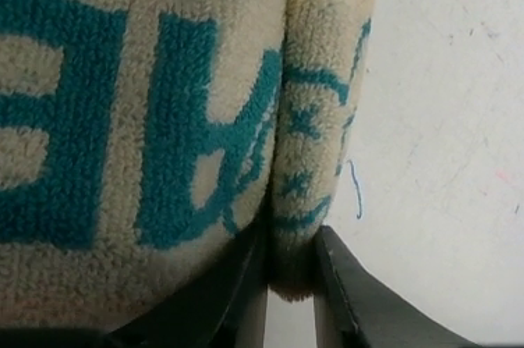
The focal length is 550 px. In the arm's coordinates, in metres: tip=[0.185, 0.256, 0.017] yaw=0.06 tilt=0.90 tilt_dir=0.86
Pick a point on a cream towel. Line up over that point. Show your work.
Cream towel: pixel (45, 112)
Going straight down, the gripper lands at: (287, 241)
Gap right in the image ≈ -0.058 m
Gap up in the image ≈ 0.042 m
Image right, in the arm's axes = (cos(yaw), sin(yaw)) = (cos(0.06), sin(0.06)) = (0.998, 0.060)
Image up, in the arm's axes = (-sin(yaw), cos(yaw)) = (-0.060, 0.998)
Move = gap right · image right + gap up · image up = -0.058 · (0.998, 0.060) + 0.042 · (-0.060, 0.998) = (-0.060, 0.038) m
Goal = tip + move = (0.185, 0.256) + (-0.060, 0.038) = (0.125, 0.294) m
Length of the move = √((-0.060)² + 0.038²) = 0.071 m
Lined up to begin with (within 0.02 m)? 0.071 ≥ 0.02, so no
